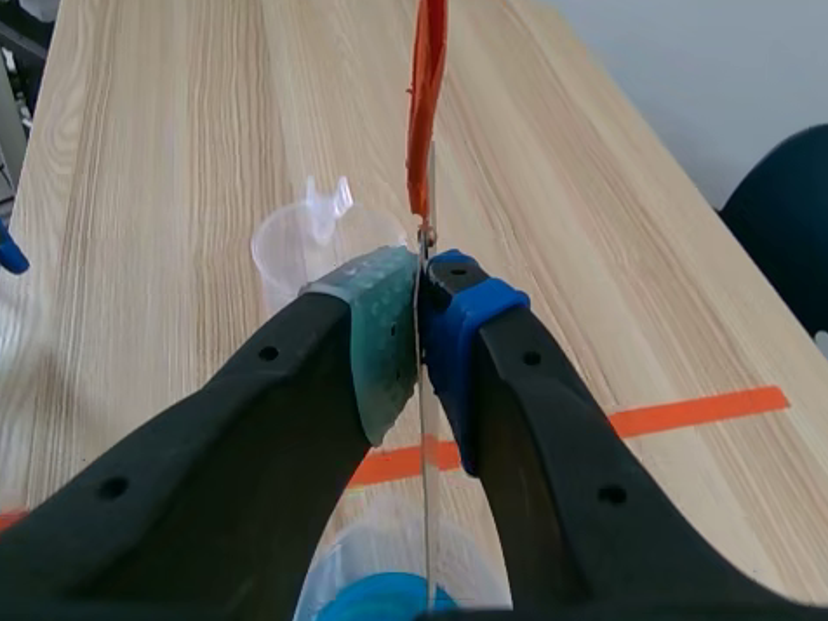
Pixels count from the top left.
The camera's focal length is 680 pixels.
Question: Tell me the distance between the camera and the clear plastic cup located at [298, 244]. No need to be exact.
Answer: 44 cm

